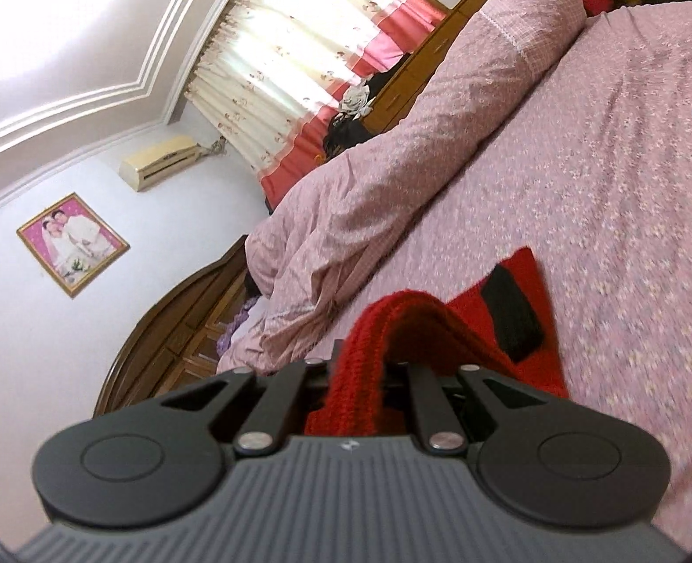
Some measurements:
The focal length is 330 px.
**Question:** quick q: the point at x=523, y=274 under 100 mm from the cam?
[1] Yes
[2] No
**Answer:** 2

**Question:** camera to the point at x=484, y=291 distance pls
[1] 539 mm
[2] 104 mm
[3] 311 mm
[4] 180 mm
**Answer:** 3

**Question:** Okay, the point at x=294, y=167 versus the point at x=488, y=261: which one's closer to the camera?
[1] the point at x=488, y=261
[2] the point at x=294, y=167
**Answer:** 1

